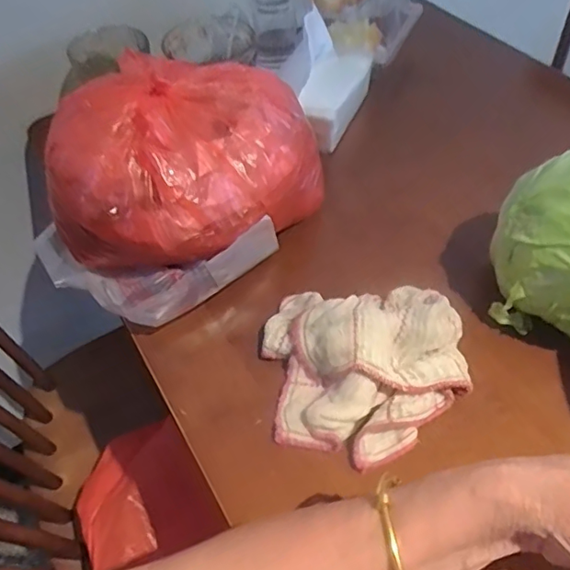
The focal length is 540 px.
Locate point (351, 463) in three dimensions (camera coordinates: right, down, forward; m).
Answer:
(0.046, 0.124, 0.376)

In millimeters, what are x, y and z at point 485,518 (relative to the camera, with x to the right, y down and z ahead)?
(88, 103, 240)

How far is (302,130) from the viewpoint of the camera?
18.78 inches

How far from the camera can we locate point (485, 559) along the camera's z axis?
24.7cm

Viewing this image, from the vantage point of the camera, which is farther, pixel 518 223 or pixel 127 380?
pixel 127 380

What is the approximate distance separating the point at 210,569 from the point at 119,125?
0.311 metres

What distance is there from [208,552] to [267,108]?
1.037ft

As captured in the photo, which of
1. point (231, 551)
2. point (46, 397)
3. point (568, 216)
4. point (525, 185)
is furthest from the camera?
point (46, 397)

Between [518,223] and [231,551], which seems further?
[518,223]

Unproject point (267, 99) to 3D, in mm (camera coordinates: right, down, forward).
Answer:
(-14, -148, 434)

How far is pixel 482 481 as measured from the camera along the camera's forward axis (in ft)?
0.790

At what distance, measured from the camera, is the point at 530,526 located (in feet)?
0.754

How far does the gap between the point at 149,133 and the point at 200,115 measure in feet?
0.144

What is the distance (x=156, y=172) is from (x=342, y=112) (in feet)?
0.807

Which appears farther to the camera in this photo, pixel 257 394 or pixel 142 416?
pixel 142 416

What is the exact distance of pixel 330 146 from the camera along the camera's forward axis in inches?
22.58

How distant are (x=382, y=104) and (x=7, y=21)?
457 mm

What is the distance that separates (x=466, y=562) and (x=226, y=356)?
0.245 meters

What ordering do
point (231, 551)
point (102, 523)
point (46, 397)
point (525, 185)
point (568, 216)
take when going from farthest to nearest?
point (46, 397) > point (102, 523) > point (525, 185) > point (568, 216) > point (231, 551)

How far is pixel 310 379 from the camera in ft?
1.370

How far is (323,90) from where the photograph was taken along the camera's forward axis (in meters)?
0.560

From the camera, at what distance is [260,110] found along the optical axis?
426mm

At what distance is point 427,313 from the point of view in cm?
40.0
